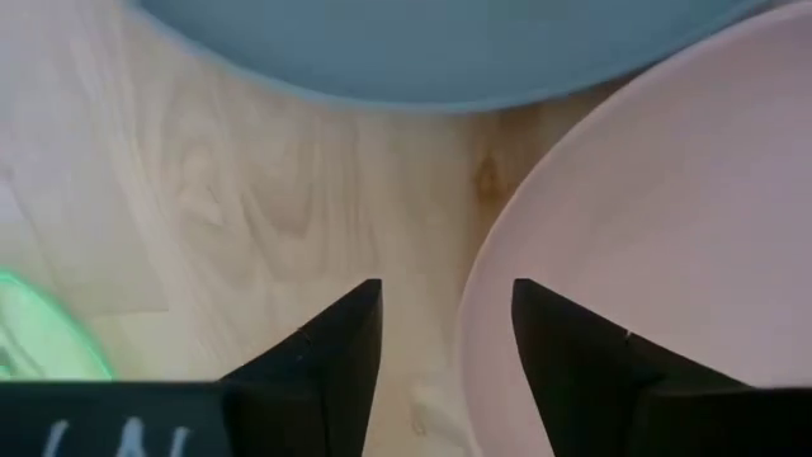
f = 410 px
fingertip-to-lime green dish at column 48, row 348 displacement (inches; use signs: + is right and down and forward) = -7, 2, 2
